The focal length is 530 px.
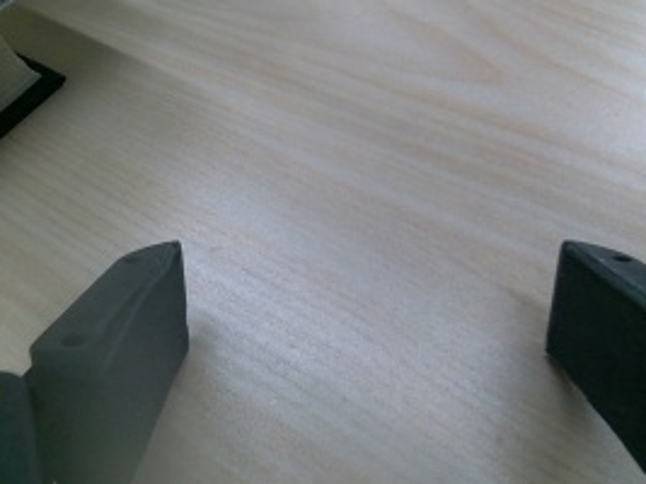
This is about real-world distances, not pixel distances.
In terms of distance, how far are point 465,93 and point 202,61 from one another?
0.237 feet

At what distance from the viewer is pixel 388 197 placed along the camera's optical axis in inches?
4.84

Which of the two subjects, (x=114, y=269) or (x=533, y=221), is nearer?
(x=114, y=269)

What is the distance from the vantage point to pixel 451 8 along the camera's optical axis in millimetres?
156

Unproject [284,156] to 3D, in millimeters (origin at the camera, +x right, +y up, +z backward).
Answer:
(-9, 21, -129)

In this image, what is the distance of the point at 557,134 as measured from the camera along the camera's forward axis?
13.2 cm

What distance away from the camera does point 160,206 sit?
122mm

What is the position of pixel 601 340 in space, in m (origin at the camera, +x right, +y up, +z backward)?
(0.040, -0.014, -0.076)

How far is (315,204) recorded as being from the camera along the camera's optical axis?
4.80 inches

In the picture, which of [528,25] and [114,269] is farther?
[528,25]

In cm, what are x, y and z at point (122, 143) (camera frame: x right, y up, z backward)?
(-5.0, 2.5, -13.1)

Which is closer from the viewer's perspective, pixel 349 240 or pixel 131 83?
pixel 349 240

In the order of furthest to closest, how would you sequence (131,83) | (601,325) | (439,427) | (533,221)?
(131,83), (533,221), (439,427), (601,325)

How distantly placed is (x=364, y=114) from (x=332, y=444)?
0.080 m

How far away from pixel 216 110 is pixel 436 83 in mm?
59

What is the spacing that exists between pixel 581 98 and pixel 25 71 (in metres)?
0.145

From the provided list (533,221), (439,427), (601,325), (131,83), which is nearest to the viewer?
(601,325)

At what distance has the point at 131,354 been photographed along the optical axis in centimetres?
6.9

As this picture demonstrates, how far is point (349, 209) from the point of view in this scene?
121 millimetres

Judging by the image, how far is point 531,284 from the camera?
0.366ft

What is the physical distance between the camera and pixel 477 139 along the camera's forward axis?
0.131 meters

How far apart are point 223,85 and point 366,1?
5.3 centimetres

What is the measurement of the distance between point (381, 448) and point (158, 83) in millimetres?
108
